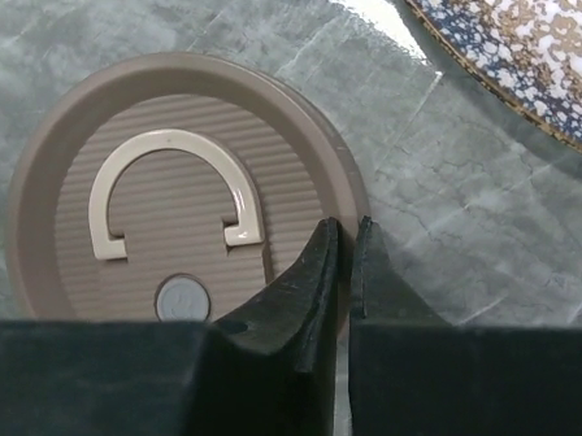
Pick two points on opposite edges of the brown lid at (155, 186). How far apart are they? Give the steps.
Real span ≈ 10.9 cm
Edge pixels: (11, 188), (362, 184)
Span in the image = √((362 - 11)² + (188 - 184)²) = 351 px
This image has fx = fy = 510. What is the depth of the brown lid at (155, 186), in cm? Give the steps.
Depth = focal length × real span / span in the image = 510 × 10.9 / 351 = 15.8 cm
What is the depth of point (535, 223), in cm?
15.7
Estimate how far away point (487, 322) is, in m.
0.16
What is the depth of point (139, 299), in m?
0.16
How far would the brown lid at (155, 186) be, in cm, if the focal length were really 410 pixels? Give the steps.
Depth = focal length × real span / span in the image = 410 × 10.9 / 351 = 12.7 cm
